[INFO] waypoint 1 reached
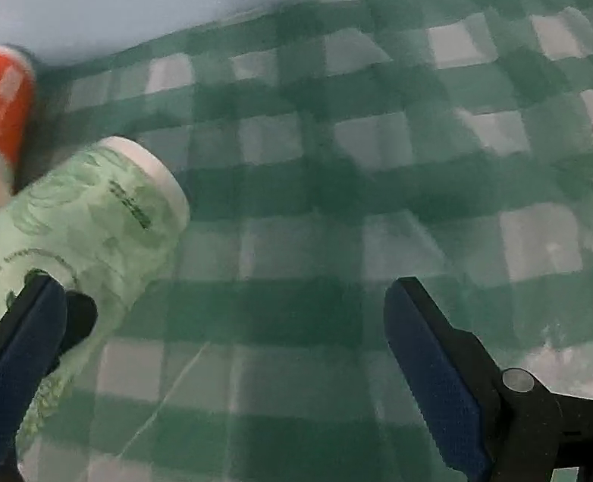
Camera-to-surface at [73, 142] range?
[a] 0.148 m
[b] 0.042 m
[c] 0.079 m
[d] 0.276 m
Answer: d
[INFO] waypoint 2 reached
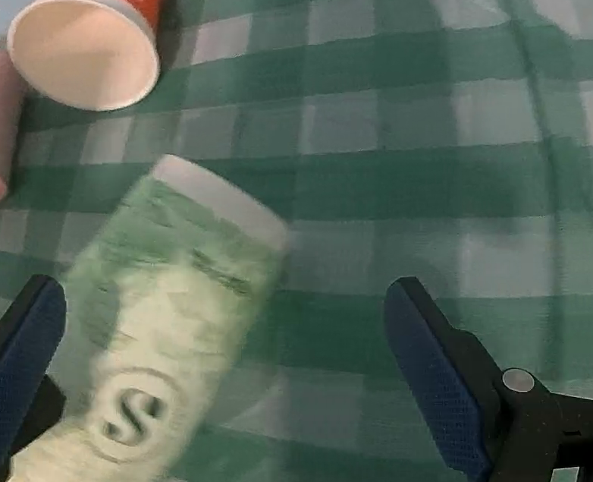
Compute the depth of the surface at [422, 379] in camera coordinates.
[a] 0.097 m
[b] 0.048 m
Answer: a
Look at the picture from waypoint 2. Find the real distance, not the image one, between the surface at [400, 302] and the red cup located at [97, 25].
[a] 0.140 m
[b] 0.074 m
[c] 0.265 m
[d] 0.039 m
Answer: c
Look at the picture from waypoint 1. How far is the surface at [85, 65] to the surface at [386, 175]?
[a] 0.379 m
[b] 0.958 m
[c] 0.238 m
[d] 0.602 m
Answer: c
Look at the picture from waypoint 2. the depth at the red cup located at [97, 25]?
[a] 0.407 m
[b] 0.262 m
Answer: b
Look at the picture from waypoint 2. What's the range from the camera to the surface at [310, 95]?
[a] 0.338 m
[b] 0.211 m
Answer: b
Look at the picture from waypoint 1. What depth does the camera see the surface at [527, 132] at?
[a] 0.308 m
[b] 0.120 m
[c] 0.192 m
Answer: c
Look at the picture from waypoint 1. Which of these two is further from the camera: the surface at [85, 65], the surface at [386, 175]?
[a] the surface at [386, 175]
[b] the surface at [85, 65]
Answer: b
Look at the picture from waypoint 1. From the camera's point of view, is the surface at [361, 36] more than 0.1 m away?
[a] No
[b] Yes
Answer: b
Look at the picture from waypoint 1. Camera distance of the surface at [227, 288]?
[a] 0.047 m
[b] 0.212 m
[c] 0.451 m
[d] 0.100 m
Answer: b
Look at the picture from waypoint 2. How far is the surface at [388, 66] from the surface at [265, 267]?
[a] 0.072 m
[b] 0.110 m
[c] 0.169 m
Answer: b
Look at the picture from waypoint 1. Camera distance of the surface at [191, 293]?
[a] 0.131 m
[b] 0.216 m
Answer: b
